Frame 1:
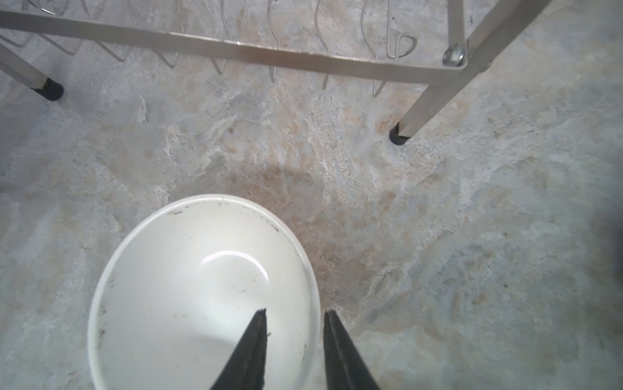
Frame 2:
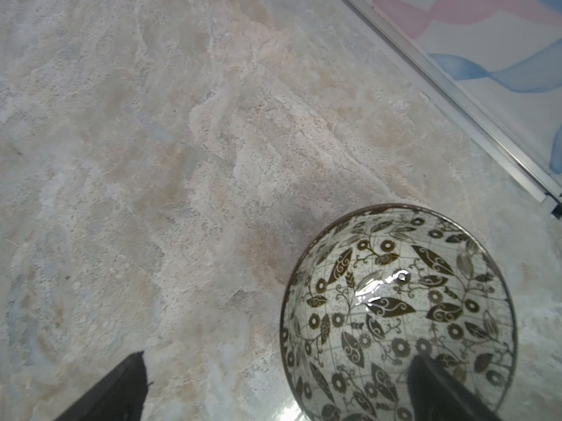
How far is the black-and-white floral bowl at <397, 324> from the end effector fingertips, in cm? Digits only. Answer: 11.8
